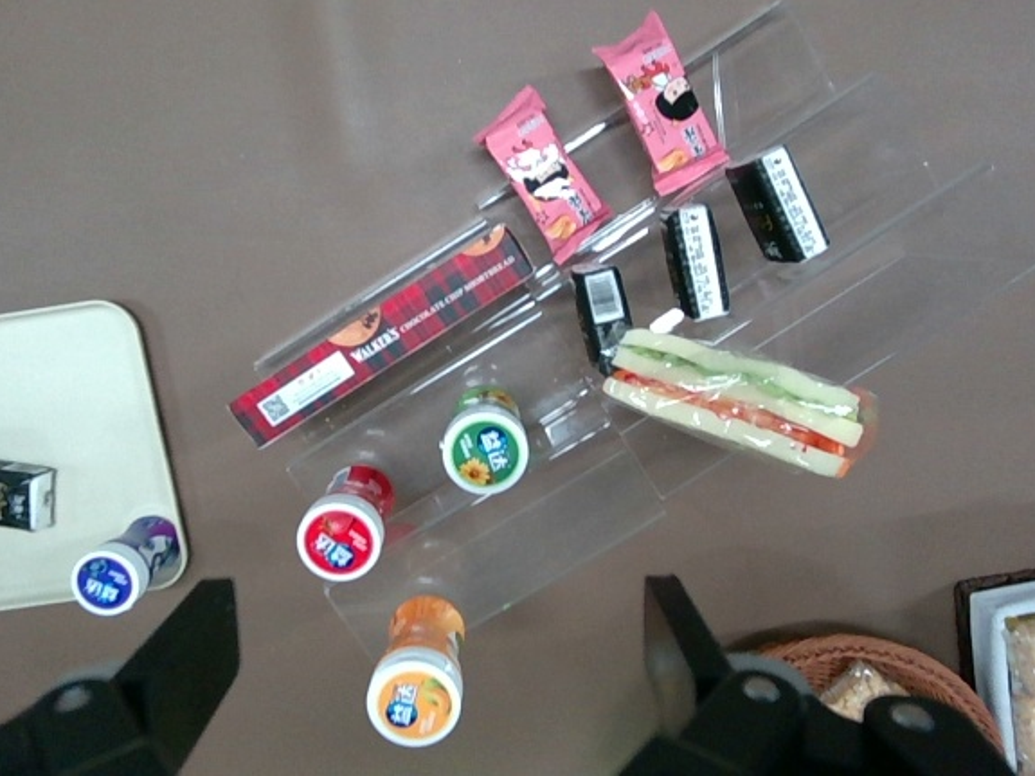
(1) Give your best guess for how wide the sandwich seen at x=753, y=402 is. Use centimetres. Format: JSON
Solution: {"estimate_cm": 5.0}
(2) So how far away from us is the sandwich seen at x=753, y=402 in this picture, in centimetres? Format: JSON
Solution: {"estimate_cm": 37.9}
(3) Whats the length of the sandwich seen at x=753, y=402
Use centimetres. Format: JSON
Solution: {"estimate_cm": 15.0}
